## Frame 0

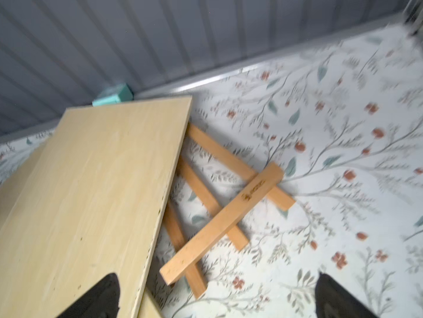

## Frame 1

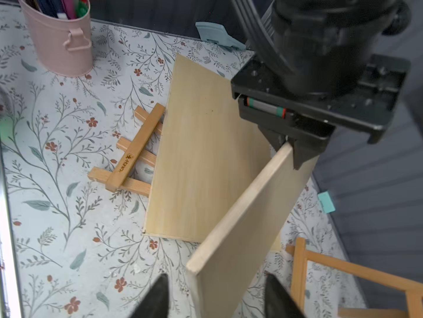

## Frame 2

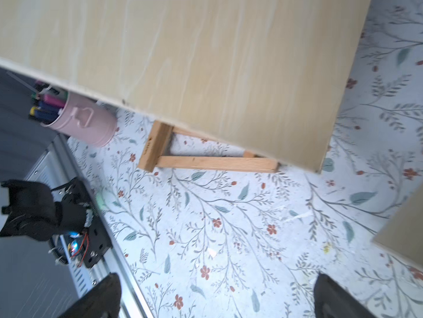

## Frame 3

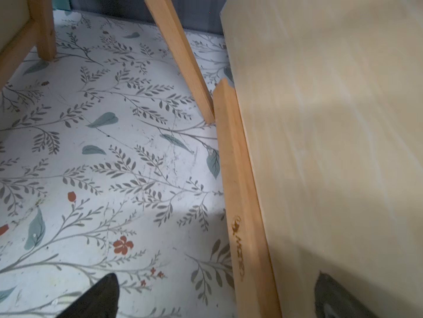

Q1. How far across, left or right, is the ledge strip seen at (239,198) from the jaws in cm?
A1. For the ledge strip seen at (239,198): 1.3 cm right.

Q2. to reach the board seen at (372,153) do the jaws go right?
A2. Yep.

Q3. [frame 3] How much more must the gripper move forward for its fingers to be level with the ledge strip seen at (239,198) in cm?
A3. 5.5 cm from the fingertips.

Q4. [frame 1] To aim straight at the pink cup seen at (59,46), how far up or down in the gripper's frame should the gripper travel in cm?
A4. It's 11.8 cm up.

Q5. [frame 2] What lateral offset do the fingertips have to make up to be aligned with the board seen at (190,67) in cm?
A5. Roughly 1.9 cm left.

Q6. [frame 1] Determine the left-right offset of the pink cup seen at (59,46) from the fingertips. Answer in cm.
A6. For the pink cup seen at (59,46): 27.0 cm left.

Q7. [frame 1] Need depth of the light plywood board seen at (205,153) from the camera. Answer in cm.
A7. 43.8 cm.

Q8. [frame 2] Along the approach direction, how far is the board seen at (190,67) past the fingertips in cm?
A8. About 7.1 cm.

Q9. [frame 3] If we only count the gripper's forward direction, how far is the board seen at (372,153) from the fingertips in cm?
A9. About 1.8 cm.

